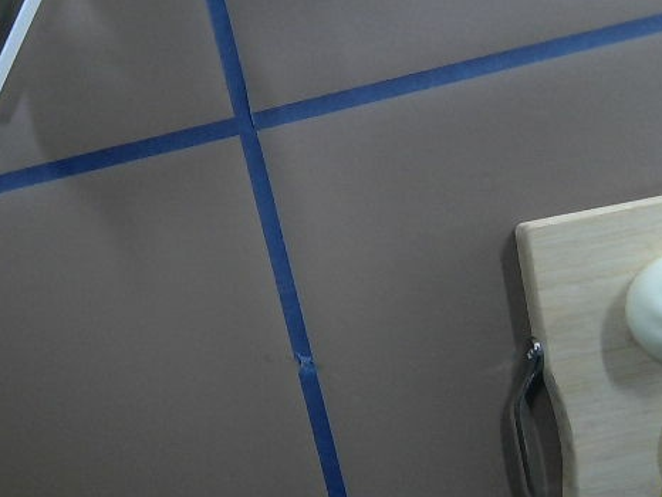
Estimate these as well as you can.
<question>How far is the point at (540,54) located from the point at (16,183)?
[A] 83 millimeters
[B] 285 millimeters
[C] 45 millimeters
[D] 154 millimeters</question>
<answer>[B]</answer>
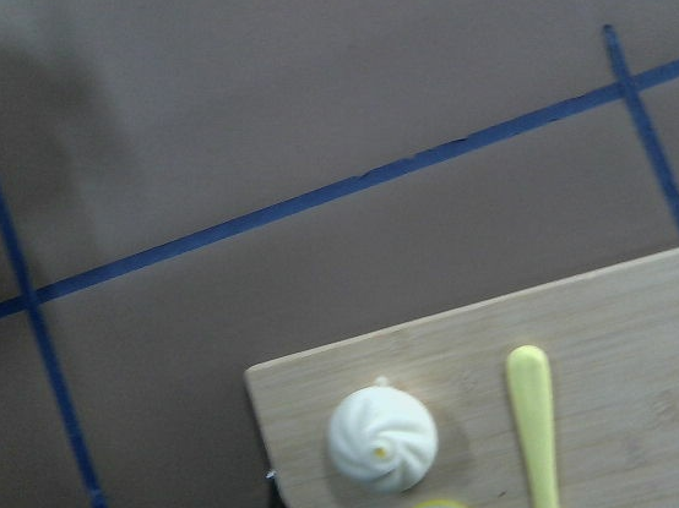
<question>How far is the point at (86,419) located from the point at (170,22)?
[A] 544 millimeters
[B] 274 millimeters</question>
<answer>[B]</answer>
